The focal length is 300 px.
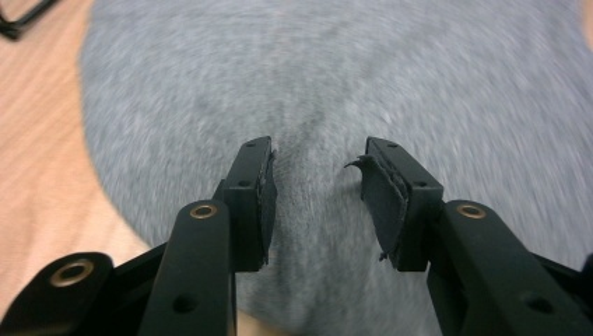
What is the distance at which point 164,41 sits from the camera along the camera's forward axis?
131 millimetres

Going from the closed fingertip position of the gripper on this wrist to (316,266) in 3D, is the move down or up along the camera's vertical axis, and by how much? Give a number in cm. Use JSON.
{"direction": "down", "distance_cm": 2.9}

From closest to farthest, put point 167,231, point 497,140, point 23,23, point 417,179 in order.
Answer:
point 417,179 < point 167,231 < point 497,140 < point 23,23

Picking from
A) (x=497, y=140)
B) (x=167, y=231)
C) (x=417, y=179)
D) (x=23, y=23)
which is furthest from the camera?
(x=23, y=23)

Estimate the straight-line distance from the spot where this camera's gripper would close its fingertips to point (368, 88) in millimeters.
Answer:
41

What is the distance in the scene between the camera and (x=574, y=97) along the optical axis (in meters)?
0.127

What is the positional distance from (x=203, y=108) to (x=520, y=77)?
13.7cm

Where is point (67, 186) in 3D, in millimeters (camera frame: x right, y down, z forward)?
(-85, 7, 112)

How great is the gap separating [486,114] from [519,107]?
0.63 inches

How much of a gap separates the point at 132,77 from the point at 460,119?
0.435ft

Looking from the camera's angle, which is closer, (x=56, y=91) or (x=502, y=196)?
(x=502, y=196)

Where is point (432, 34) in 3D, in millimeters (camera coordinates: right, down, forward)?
(66, -65, 146)

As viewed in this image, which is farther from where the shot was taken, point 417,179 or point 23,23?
point 23,23

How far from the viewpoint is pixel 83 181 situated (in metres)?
0.113

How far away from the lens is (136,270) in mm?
61

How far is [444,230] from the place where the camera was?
6.8 cm

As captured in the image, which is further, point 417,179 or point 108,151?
point 108,151

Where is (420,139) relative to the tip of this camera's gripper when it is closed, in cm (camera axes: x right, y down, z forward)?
(3.6, -1.3, 0.2)

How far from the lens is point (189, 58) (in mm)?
126

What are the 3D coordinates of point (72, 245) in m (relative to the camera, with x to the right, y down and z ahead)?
(-0.078, 0.027, 0.105)

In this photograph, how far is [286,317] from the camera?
91 mm

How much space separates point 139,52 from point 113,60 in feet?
0.034

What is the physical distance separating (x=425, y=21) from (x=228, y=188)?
0.450 ft

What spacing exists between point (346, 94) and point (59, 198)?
11.5cm

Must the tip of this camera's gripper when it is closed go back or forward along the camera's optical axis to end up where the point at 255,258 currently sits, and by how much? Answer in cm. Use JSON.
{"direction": "back", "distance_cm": 3.4}

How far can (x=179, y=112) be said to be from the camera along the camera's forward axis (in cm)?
11.3

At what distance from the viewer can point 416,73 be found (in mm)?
131
